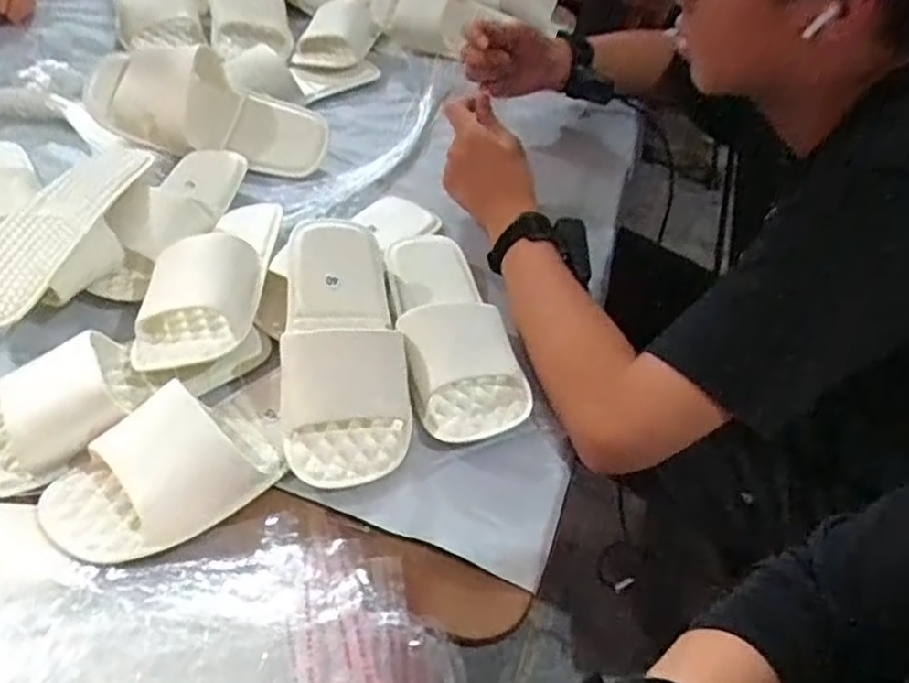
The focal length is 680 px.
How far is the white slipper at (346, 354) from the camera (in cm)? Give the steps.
Edges: (334, 219), (351, 487)
Actual span across the line of sight ≈ 21.6 cm
Span in the image = √((351 − 334)² + (487 − 219)²) = 269 px
Depth = focal length × actual span / span in the image = 680 × 21.6 / 269 = 54.6 cm
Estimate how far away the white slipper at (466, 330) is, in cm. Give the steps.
Edges: (406, 239), (489, 438)
Actual span across the line of sight ≈ 19.3 cm
Span in the image = √((489 − 406)² + (438 − 239)²) = 216 px
Depth = focal length × actual span / span in the image = 680 × 19.3 / 216 = 60.8 cm
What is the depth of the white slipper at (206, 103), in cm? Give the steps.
Edges: (93, 71), (328, 145)
Actual span across the line of sight ≈ 27.5 cm
Span in the image = √((328 − 93)² + (145 − 71)²) = 246 px
Depth = focal length × actual span / span in the image = 680 × 27.5 / 246 = 76.0 cm
